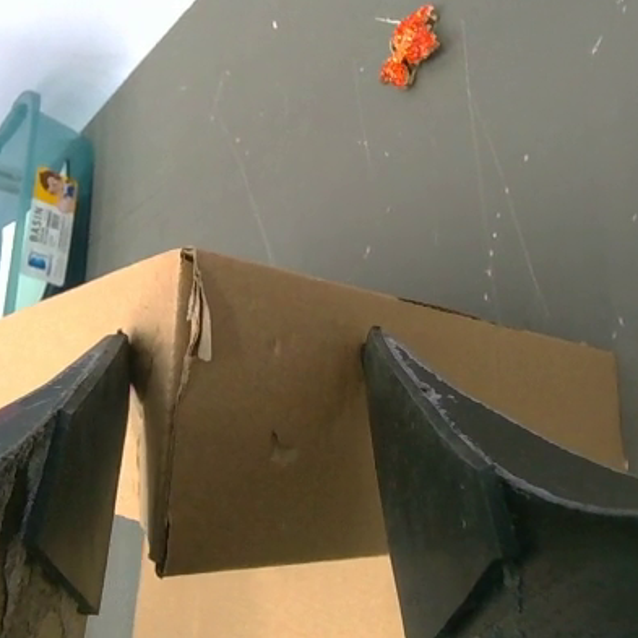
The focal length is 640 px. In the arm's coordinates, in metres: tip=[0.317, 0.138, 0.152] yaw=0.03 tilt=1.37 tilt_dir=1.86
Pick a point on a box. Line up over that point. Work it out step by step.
Box: at (247, 478)
Going straight down, the gripper lands at: (255, 346)
Error right in the picture ≈ 0.006 m
Error up in the picture ≈ -0.030 m
Picture right, in the arm's axes = (cos(yaw), sin(yaw)) = (cos(0.03), sin(0.03)) = (1.000, 0.030)
Picture up, in the arm's axes = (-sin(yaw), cos(yaw)) = (-0.030, 1.000)
Move = error right × picture right + error up × picture up = 0.006 × (1.000, 0.030) + (-0.030) × (-0.030, 1.000) = (0.007, -0.030) m
Target = tip + move = (0.317, 0.138) + (0.007, -0.030) = (0.324, 0.108) m
Distance to move = √(0.007² + (-0.030)²) = 0.031 m
Already lined up (within 0.02 m)? 0.031 ≥ 0.02, so no
